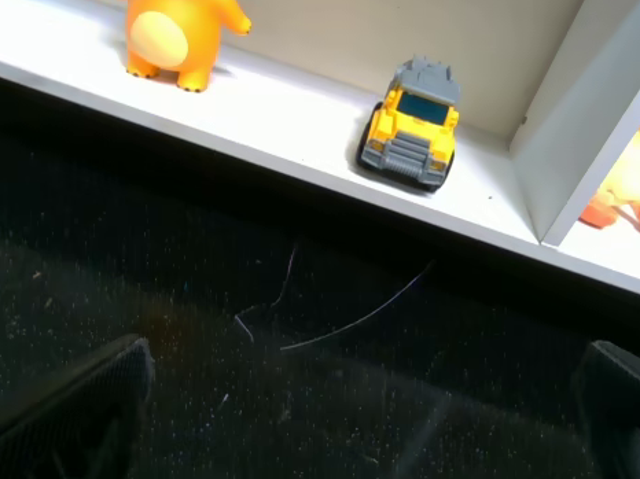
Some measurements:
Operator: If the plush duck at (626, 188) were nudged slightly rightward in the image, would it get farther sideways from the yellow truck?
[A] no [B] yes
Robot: B
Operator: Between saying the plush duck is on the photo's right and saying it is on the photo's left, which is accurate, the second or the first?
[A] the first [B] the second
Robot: A
